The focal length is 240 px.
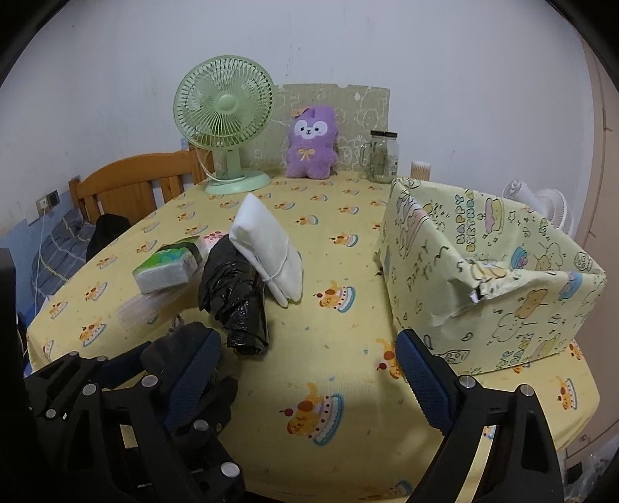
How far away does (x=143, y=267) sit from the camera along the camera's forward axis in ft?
0.552

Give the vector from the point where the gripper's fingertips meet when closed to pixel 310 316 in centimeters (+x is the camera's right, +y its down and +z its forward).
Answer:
(0.1, 0.7, 7.4)

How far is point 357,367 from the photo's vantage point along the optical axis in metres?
0.158

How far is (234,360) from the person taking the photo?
16.3 centimetres

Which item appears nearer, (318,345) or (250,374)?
(250,374)

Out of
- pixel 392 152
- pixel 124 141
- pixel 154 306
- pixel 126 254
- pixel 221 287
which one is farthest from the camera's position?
pixel 124 141

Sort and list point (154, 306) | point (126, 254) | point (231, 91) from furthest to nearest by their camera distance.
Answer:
point (231, 91) → point (126, 254) → point (154, 306)

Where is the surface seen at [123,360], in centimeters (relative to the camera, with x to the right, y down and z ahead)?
(-12.0, 6.1, 11.2)

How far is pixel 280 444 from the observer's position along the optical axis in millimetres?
111

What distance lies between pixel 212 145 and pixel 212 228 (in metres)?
0.218

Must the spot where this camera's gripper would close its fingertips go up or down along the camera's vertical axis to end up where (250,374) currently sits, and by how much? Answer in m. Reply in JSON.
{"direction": "down", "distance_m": 0.040}

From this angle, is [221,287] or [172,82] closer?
[221,287]

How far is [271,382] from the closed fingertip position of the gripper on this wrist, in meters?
0.054

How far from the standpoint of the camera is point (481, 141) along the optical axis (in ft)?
1.794

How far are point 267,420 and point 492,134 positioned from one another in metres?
0.924

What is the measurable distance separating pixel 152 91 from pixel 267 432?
101.3 cm

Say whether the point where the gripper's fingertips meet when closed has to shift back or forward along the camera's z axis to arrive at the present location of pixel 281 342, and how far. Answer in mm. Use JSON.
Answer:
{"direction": "forward", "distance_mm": 50}

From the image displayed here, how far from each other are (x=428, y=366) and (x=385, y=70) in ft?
2.500

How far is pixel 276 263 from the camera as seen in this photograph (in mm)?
192

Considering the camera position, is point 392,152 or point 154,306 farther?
point 392,152

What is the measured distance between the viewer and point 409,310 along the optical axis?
142 millimetres

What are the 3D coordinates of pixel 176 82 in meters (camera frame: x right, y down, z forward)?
(-0.450, -0.632, 0.541)

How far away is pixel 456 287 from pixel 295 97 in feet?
2.338

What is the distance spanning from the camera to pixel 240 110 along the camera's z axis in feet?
1.291

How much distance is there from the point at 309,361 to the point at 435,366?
0.341 ft

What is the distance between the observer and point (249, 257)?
17.5 centimetres

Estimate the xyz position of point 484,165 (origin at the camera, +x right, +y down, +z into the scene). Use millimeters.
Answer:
(597, -343, 588)
